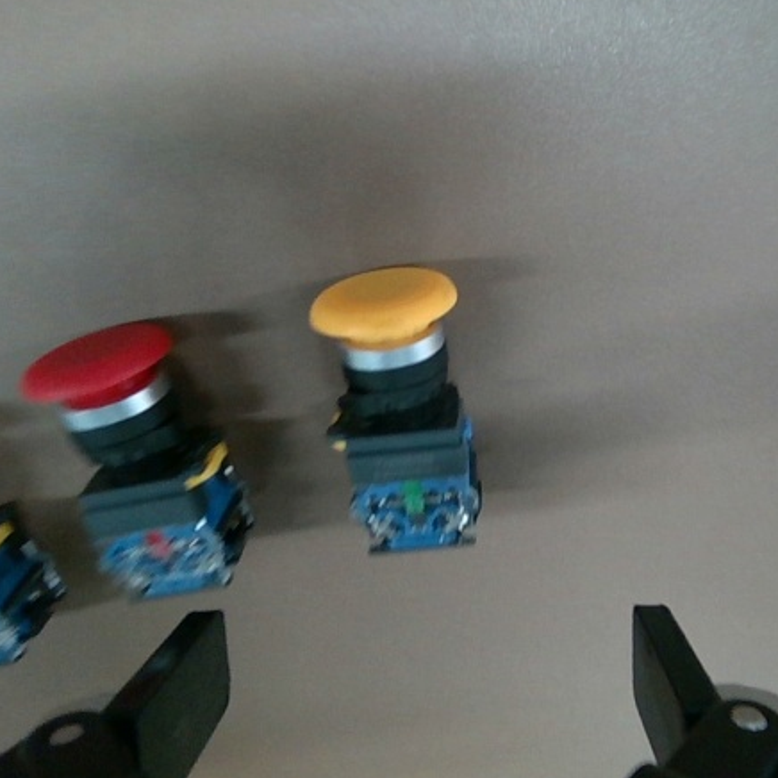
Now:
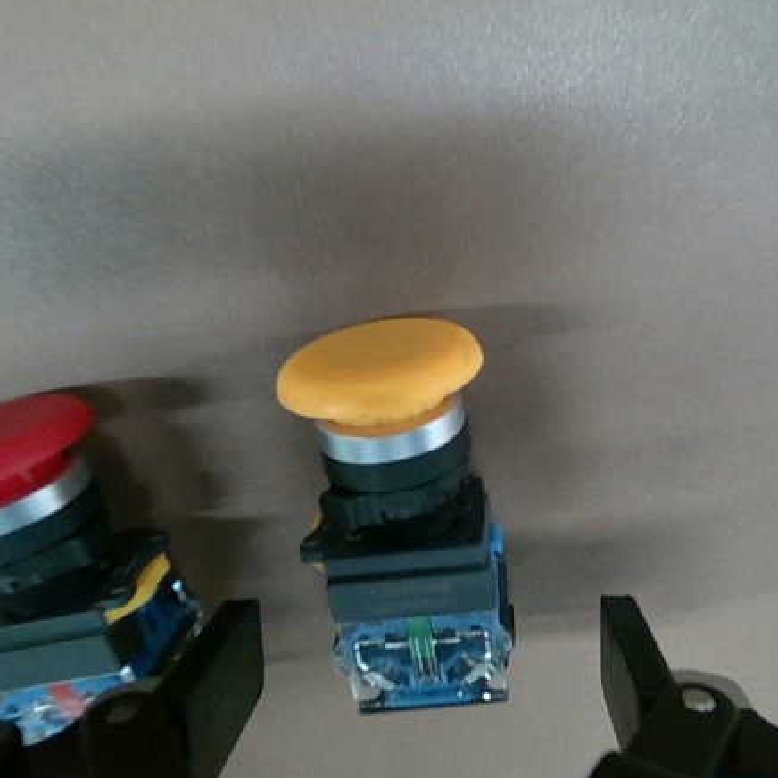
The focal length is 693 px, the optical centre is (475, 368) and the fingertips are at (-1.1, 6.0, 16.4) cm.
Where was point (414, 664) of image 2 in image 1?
[408, 516]
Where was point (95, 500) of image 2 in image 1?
[173, 402]
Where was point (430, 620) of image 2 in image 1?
[420, 483]
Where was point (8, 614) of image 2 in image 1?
[115, 481]
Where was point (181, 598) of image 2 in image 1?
[231, 480]
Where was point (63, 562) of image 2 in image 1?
[157, 443]
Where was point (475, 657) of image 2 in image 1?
[452, 511]
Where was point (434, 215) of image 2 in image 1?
[426, 175]
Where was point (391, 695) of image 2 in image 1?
[392, 540]
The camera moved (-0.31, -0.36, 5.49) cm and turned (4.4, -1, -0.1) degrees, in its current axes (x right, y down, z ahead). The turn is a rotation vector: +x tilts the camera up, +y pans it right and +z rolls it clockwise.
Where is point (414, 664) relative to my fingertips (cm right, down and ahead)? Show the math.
Same point in image 1: (408, 516)
Lens distortion: small
With the camera's turn undone = (408, 516) rotated by (-4.4, 1, 0.1) degrees = (419, 572)
Parallax in y = 572 - 664 = -92 px
Pixels from centre = 572 - 368 = 204 px
Depth = (focal length * move down - pixels from centre * move ahead) / parallax = (693 * (-0.36) - 204 * 5.49) / (-92) = (-249.48 - 1119.96) / (-92) = -1369.44 / (-92) = 14.9 cm
Right of the camera = (x - centre x) * depth / focal length = (414 - 475) * 14.9 / 693 = -1.3 cm
Down from the camera = (y - centre y) * depth / focal length = (664 - 368) * 14.9 / 693 = 6.4 cm
From the fingertips = (right, down, depth) - fingertips = (-1.3, 6.4, 14.9) - (-1.1, 6.0, 16.4) = (-0.2, 0.4, -1.5) cm
Between the fingers? yes
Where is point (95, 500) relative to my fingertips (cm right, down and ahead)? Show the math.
Same point in image 1: (173, 402)
Lens distortion: small
With the camera's turn undone = (173, 402) rotated by (-4.4, 1, 0.1) degrees = (185, 455)
Parallax in x = 185 - 95 = 90 px
Pixels from centre = 185 - 475 = -290 px
Depth = (focal length * move right - pixels from centre * move ahead) / parallax = (693 * (-0.31) - (-290) * 5.49) / 90 = (-214.83 - (-1592.1)) / 90 = 1377.27 / 90 = 15.3 cm
Right of the camera = (x - centre x) * depth / focal length = (95 - 475) * 15.3 / 693 = -8.4 cm
Down from the camera = (y - centre y) * depth / focal length = (500 - 368) * 15.3 / 693 = 2.9 cm
From the fingertips = (right, down, depth) - fingertips = (-8.4, 2.9, 15.3) - (-1.1, 6.0, 16.4) = (-7.3, -3.1, -1.1) cm
Between the fingers? no
